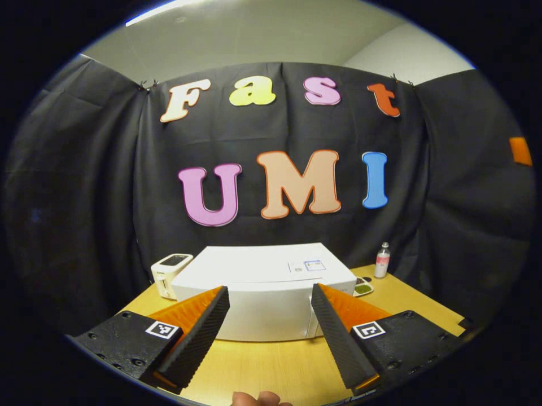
In camera coordinates, the surface at (313,88) has a depth of 69.6 cm.
Measured from the camera, the surface at (175,148) is 73.1 cm away.
Ranking the white microwave oven at (265,290) and the small bottle at (383,260) by depth, the farther comes out as the small bottle.
Of the surface at (265,162) and the surface at (351,306), the more remote from the camera is the surface at (265,162).
